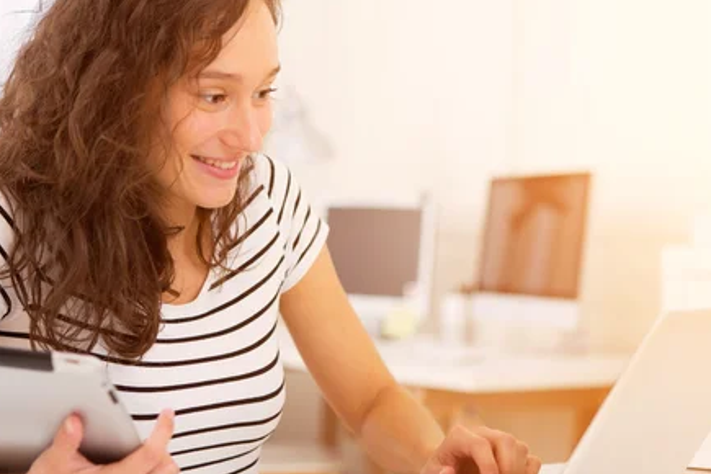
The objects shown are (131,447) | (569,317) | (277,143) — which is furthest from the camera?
(277,143)

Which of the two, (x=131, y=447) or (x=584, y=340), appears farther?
(x=584, y=340)

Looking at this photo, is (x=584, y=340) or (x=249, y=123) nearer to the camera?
(x=249, y=123)

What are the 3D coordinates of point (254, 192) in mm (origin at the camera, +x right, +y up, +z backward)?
(-146, 65, -1763)

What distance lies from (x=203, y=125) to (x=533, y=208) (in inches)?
84.9

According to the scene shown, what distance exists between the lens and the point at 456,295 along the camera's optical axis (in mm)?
3744

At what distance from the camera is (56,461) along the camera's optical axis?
1026 mm

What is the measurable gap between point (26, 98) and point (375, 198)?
102 inches

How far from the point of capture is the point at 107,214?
1.47m

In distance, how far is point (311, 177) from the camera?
172 inches

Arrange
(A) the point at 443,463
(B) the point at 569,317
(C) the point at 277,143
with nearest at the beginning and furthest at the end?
(A) the point at 443,463
(B) the point at 569,317
(C) the point at 277,143

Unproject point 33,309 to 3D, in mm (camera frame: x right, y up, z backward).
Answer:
(-381, -86, -1440)

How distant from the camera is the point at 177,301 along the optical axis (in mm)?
1583

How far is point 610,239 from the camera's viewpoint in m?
3.64

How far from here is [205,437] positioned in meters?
1.55

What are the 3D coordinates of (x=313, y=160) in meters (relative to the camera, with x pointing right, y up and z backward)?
(-0.14, 0.25, -4.03)

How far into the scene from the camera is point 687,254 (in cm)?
306

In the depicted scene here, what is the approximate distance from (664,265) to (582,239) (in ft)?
0.93

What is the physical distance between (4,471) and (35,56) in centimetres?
63

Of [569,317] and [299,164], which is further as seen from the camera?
[299,164]

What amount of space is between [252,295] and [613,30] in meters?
2.27

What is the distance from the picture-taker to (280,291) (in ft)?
5.74

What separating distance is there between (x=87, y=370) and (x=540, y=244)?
271 cm
